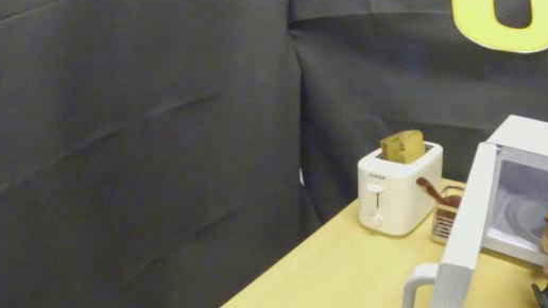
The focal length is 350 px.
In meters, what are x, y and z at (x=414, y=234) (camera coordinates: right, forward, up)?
(0.323, 0.708, -0.201)

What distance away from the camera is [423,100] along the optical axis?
3.137ft

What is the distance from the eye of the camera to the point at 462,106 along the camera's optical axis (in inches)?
34.97

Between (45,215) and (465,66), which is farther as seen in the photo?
(465,66)

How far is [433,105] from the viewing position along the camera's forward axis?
0.94m

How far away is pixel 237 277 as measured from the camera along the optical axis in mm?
1039

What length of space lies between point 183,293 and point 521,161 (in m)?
0.93

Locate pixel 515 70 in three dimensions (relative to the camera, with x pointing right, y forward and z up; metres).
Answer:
(0.640, 0.752, 0.317)

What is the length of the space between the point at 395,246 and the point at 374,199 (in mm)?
129

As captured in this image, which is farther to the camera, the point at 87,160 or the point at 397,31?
the point at 397,31

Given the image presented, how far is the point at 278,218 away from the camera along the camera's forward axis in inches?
45.19

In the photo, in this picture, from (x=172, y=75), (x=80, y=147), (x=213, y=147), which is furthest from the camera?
(x=213, y=147)

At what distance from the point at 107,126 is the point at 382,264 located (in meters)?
0.70

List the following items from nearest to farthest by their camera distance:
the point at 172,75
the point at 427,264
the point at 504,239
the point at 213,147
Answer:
the point at 427,264
the point at 504,239
the point at 172,75
the point at 213,147

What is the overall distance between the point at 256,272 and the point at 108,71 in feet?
2.81

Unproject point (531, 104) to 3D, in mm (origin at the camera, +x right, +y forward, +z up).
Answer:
(701, 753, 213)

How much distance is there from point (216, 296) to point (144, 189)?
0.47 m

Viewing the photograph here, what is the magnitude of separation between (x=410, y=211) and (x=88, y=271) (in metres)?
0.78

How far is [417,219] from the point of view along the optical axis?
717 mm

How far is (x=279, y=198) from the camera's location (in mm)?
1144

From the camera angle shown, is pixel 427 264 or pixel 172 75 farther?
pixel 172 75

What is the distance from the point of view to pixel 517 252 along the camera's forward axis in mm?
531

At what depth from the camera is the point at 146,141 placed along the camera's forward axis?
79.6cm
